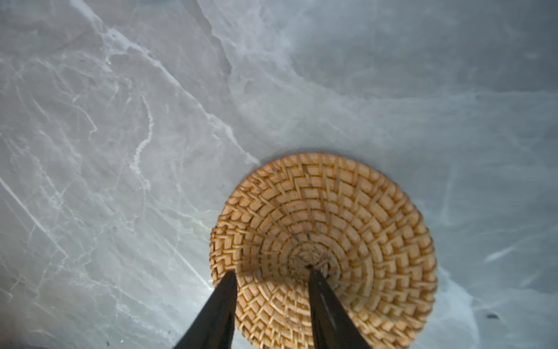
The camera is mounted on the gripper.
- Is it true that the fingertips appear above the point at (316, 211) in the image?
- no
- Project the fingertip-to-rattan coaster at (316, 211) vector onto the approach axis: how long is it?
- 14 mm
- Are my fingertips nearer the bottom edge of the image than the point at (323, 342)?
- no
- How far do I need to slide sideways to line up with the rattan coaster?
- 20 mm right
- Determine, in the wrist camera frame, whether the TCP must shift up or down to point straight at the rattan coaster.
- up
